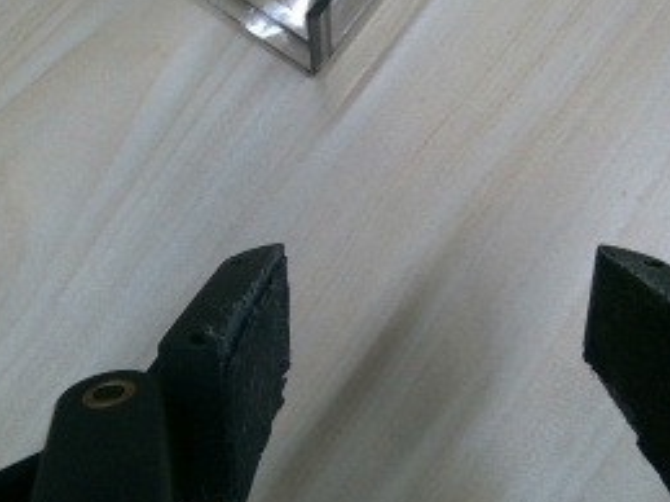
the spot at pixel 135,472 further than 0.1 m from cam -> no
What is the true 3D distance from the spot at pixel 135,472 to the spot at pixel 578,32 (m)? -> approx. 0.16 m
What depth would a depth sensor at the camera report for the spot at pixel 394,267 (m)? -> approx. 0.15 m
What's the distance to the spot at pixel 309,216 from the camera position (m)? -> approx. 0.15 m
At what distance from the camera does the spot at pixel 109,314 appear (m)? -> approx. 0.15 m
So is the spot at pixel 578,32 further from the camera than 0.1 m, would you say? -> yes
